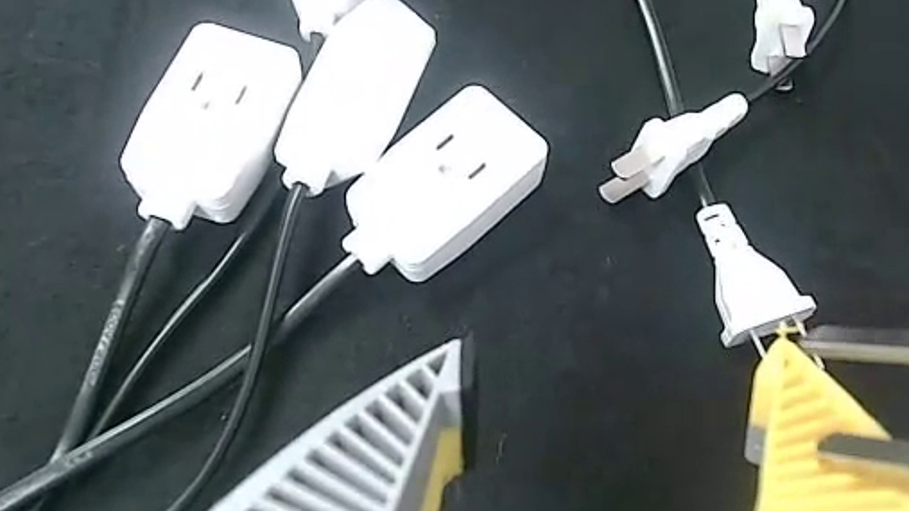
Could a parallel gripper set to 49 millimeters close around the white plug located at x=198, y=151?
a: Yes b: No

a

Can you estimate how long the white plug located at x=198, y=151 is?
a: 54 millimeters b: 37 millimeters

a

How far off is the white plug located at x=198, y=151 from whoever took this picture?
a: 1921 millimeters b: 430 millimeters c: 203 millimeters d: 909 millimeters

c

